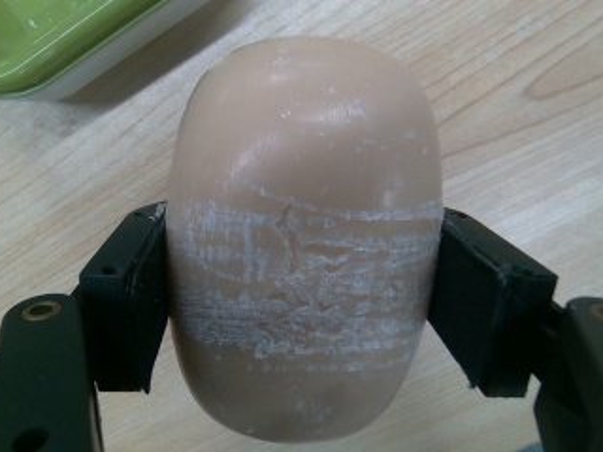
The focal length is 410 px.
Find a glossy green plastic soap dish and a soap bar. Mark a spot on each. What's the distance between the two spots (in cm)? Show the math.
Glossy green plastic soap dish: pixel (10, 29), depth ≈ 12.2 cm
Soap bar: pixel (304, 211), depth ≈ 6.4 cm
Gap in the image plane ≈ 9.9 cm
Depth gap = 12.2 − 6.4 = 5.8 cm
Total distance = √(gap in the image plane² + depth gap²) = √(9.9² + 5.8²) = 11.5 cm
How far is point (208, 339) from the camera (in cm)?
7.4
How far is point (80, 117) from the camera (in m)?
0.14
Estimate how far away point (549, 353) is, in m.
0.07
